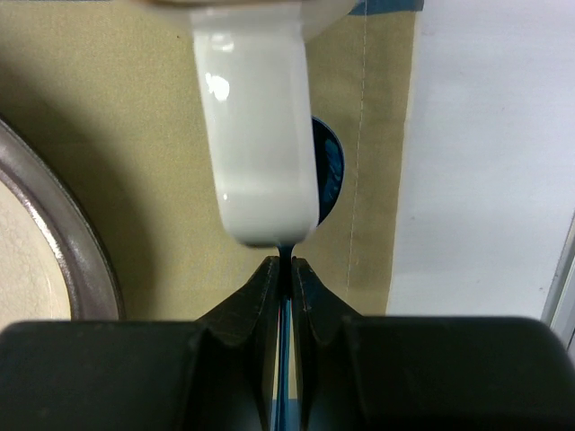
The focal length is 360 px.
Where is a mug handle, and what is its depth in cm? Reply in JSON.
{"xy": [248, 47], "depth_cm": 10.4}
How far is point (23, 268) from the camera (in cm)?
15.0
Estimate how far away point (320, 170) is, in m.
0.13
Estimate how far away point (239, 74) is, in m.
0.10
